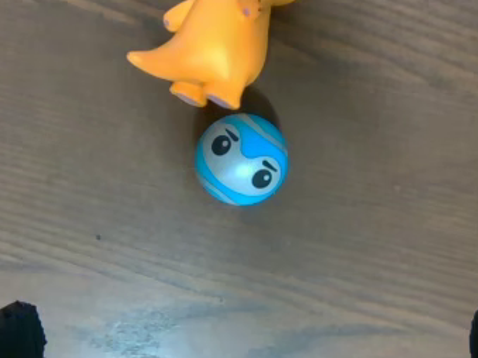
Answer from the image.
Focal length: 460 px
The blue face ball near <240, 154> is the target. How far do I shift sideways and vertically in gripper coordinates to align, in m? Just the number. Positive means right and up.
[-0.006, -0.038]
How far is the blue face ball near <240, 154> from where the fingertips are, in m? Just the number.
0.176
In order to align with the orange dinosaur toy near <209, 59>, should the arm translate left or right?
left
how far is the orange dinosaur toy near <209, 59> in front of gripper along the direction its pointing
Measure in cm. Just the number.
20.6
